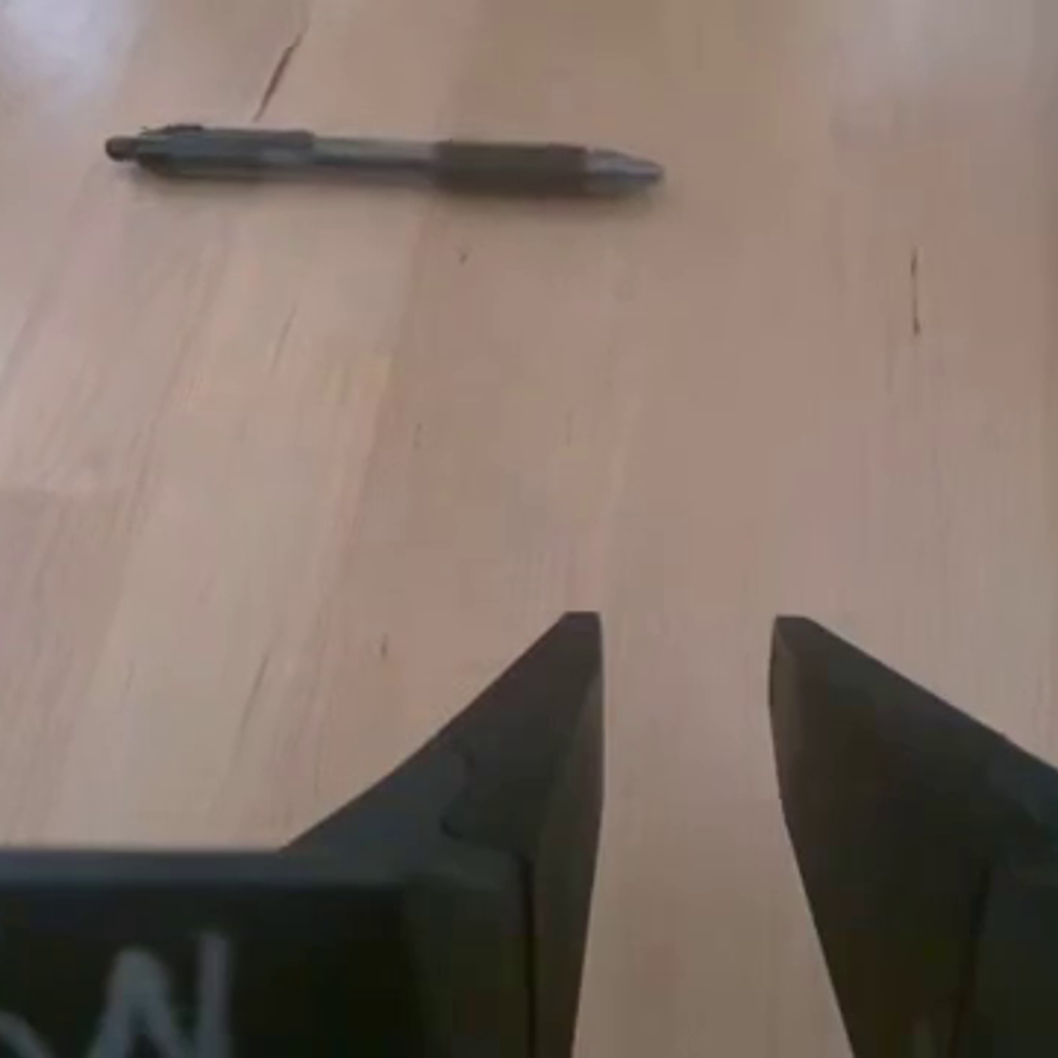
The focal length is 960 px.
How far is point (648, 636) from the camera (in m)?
0.186
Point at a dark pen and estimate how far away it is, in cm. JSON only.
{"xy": [198, 151], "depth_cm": 23.7}
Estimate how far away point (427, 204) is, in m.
0.230
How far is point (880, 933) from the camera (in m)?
0.076
